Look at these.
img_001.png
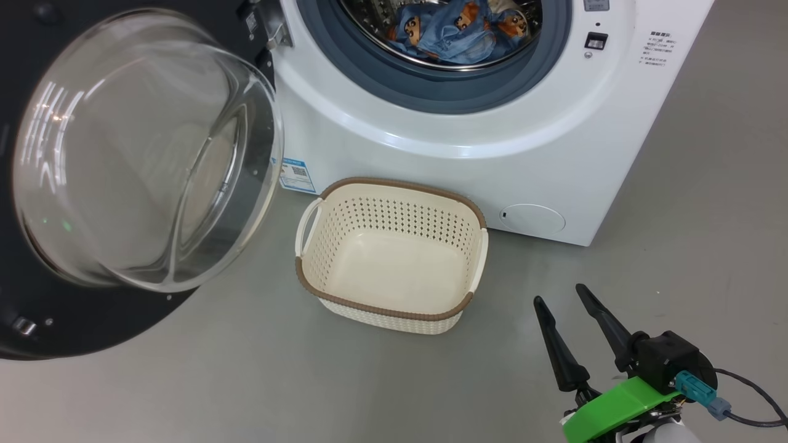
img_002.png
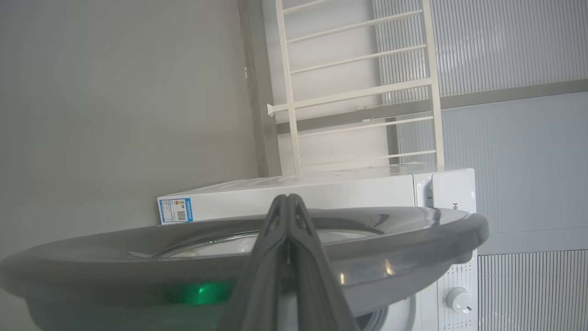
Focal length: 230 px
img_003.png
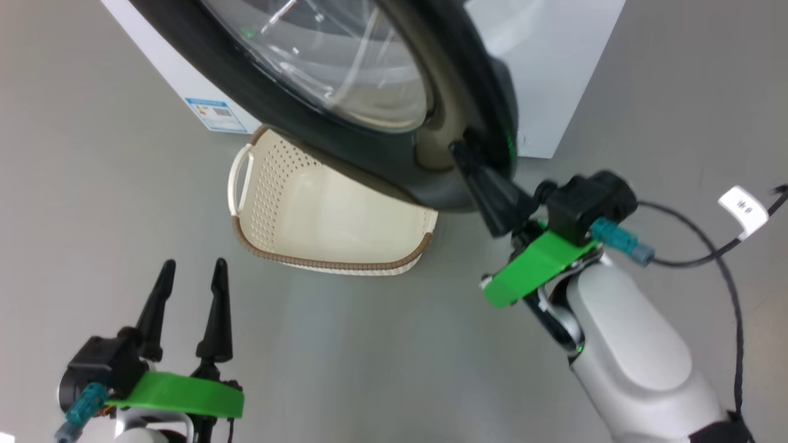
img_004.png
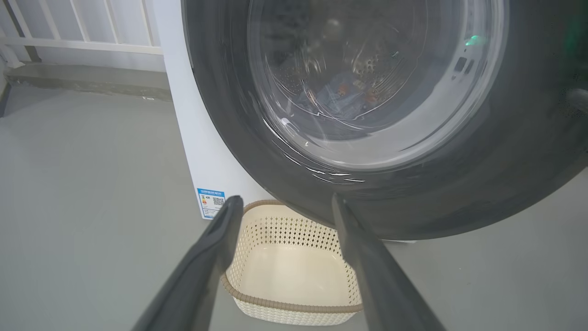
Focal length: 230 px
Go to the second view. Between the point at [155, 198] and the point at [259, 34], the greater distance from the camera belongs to the point at [259, 34].
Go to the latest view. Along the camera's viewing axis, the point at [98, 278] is 45.4 cm out.
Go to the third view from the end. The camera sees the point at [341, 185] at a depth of 49.2 cm.
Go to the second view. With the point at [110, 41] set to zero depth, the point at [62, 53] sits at -10.7 cm.
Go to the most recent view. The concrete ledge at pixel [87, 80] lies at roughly 105.5 cm from the camera.
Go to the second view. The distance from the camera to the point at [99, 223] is 48.2 cm.
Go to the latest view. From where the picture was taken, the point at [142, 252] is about 51.4 cm away.
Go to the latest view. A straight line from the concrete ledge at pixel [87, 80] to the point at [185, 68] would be 110.4 cm long.
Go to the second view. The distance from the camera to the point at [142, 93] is 62.8 cm.
